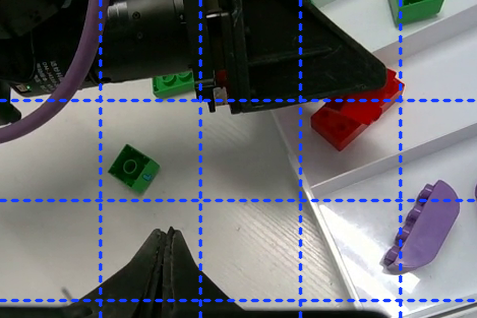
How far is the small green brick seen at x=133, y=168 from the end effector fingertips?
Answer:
about 224 mm
